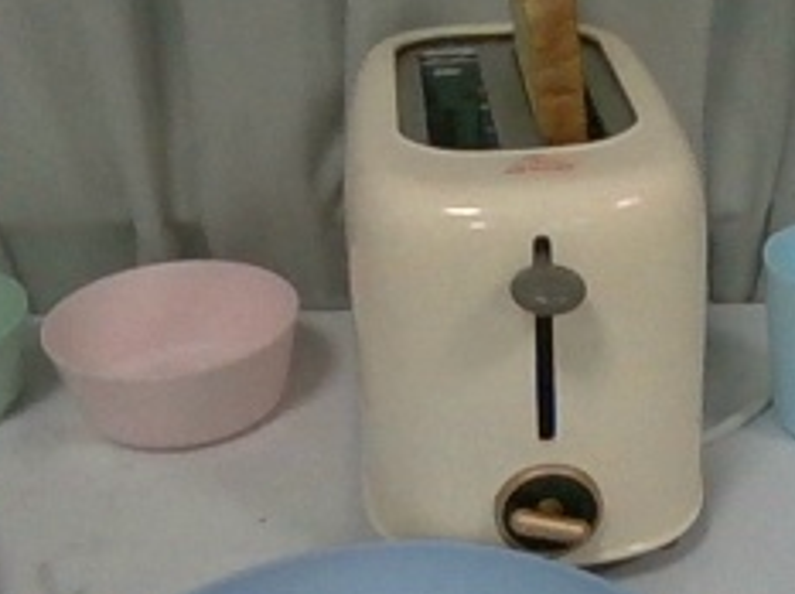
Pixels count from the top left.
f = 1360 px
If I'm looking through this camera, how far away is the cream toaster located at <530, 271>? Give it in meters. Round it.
Depth: 0.45m.
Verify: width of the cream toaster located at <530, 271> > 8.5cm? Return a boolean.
true
